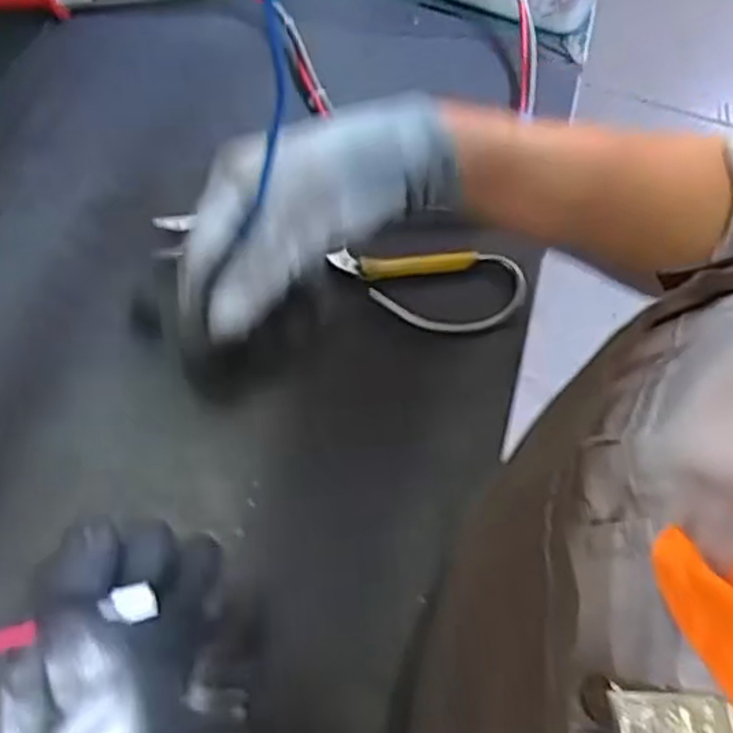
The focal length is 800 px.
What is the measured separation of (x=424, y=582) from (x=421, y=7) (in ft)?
1.266

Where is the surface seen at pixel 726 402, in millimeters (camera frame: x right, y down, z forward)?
(90, 8, 210)

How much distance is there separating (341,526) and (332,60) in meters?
0.305

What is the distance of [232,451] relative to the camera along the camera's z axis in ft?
1.306

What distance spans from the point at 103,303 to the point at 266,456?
0.121m

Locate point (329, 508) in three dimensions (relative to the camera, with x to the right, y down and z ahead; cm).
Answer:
(-1.9, 6.8, 39.6)

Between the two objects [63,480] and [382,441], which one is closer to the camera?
[63,480]

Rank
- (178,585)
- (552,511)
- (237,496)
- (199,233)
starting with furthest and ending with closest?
(237,496) → (199,233) → (178,585) → (552,511)

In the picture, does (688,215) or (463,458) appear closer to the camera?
(688,215)

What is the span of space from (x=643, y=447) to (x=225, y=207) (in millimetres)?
206

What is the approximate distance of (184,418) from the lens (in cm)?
39.8

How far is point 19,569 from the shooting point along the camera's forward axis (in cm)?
35.6

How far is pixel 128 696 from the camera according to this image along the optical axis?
243 millimetres

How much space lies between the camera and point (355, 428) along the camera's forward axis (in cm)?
41.7

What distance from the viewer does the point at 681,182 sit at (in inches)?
14.81

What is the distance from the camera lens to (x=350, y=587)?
379mm

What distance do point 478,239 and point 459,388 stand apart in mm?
89

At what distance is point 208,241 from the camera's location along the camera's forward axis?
1.156ft

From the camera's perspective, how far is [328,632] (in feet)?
1.205

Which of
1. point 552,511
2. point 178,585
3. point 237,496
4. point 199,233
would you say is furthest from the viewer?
point 237,496

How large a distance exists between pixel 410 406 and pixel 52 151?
25.5 cm

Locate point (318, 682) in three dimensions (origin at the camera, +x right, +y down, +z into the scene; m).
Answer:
(-0.021, 0.133, 0.356)

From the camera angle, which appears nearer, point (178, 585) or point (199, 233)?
point (178, 585)
